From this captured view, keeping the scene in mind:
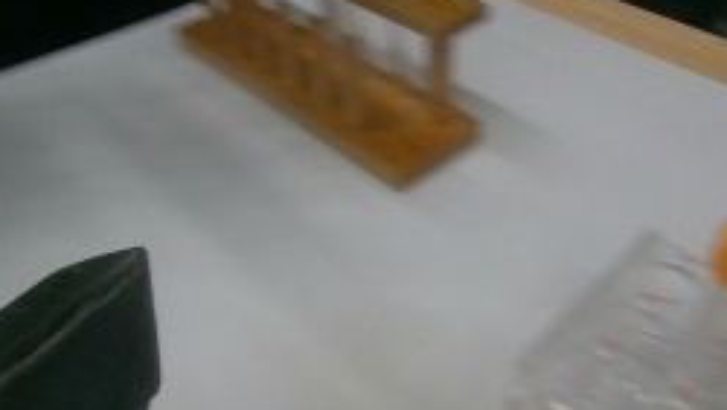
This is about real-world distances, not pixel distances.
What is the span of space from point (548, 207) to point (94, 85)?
0.32 m

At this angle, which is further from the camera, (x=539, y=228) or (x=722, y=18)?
(x=722, y=18)

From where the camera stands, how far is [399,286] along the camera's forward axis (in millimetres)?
298

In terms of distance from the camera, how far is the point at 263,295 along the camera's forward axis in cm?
30.0

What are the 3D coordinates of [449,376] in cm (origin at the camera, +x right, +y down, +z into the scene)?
(3.6, 7.2, 26.0)

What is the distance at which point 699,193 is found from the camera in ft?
1.08

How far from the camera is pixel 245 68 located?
0.42 meters

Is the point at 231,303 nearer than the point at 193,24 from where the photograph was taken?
Yes

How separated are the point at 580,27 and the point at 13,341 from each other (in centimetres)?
48.0

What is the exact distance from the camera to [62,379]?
0.220 feet

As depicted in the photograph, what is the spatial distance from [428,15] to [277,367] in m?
0.18

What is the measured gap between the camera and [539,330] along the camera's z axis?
27.4cm

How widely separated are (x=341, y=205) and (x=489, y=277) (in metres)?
0.09

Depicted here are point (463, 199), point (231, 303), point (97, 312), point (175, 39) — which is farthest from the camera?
point (175, 39)

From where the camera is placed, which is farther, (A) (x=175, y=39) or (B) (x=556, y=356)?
(A) (x=175, y=39)

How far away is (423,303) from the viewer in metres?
0.29

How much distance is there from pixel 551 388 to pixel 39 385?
0.469ft

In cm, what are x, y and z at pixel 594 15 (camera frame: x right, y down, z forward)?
(19.4, -15.8, 52.8)

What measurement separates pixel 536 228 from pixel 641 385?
15.3 centimetres

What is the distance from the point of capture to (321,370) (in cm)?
26.6

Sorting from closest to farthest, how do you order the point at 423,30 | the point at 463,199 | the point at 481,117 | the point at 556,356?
the point at 556,356
the point at 423,30
the point at 463,199
the point at 481,117

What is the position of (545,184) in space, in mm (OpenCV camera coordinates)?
(101, -11, 345)

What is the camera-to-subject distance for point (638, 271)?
20.3 cm
